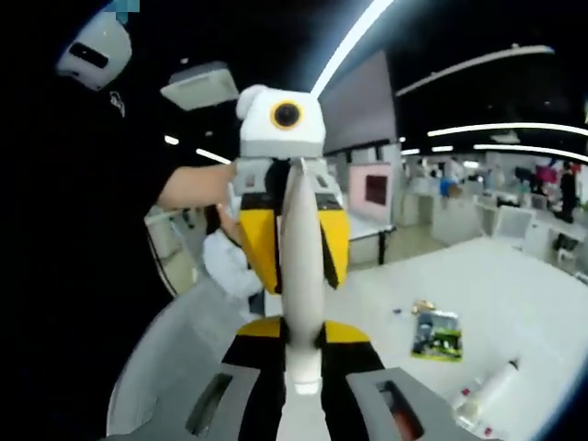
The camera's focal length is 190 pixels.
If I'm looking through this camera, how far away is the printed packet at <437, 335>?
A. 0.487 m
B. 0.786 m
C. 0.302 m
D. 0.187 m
C
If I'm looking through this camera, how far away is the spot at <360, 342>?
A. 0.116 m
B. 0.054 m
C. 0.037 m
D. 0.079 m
D
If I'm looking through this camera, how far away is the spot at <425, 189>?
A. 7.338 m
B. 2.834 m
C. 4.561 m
B
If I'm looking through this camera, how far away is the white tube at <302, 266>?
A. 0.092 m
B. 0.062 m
A
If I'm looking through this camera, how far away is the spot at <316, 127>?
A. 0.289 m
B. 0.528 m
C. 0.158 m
C
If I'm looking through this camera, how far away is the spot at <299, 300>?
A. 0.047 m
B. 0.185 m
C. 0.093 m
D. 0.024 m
C
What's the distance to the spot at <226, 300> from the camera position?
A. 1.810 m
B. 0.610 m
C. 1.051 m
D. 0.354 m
D
